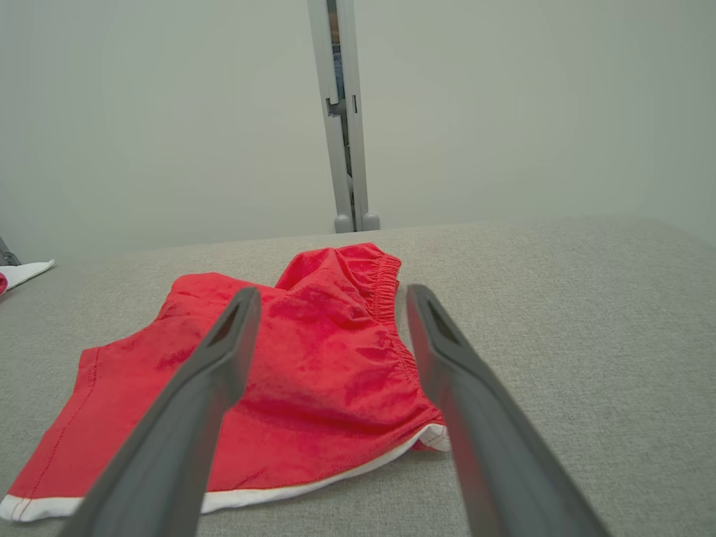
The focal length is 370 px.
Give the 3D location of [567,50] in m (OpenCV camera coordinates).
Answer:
(0.392, -0.408, 0.713)

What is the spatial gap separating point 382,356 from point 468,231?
294 millimetres

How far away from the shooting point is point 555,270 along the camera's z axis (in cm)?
40.5

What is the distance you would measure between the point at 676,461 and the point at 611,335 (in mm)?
107

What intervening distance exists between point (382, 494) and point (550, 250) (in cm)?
33.8

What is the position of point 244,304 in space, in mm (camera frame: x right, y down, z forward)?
(-31, 10, 97)

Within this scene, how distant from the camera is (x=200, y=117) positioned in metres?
0.783

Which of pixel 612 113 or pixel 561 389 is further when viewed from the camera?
pixel 612 113

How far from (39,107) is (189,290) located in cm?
84.3

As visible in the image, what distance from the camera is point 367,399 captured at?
22.9 cm

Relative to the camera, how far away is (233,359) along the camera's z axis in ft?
0.266

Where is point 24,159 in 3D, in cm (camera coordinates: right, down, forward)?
(-83.9, -27.5, 82.4)

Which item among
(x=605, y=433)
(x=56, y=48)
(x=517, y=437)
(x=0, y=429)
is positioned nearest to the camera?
(x=517, y=437)

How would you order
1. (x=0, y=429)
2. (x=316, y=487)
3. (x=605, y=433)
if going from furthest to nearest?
(x=0, y=429)
(x=605, y=433)
(x=316, y=487)

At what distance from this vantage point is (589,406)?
0.878 ft

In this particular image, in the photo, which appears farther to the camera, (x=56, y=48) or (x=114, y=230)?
(x=114, y=230)

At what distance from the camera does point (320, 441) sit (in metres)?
0.234

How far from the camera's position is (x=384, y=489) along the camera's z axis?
23.0 centimetres

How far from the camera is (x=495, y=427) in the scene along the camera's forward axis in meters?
0.068

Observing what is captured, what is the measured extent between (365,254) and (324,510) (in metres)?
0.209

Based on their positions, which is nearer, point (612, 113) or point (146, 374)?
point (146, 374)

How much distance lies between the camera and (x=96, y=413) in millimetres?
276

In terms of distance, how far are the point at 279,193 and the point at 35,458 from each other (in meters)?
0.711
